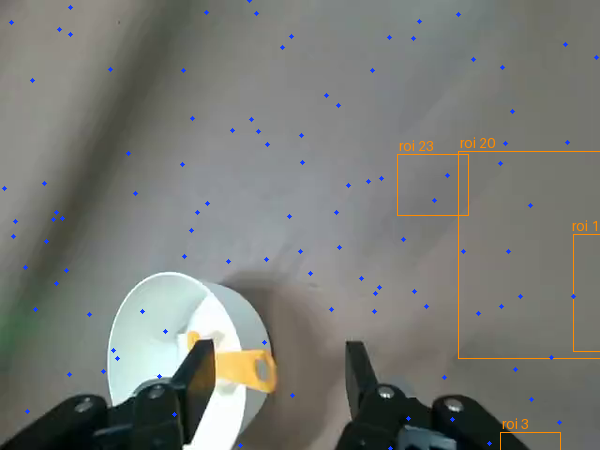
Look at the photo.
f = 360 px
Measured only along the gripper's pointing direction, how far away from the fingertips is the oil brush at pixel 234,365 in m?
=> Along the tool axis, the oil brush at pixel 234,365 sits beyond the tool tip by 0.033 m.
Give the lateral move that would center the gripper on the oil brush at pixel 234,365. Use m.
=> The arm's lateral step to align the jaws with the oil brush at pixel 234,365 is 0.027 m to the left.
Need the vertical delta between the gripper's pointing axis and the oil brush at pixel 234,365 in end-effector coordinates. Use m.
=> In the gripper frame, the vertical correction needed to align with the oil brush at pixel 234,365 is 0.022 m down.
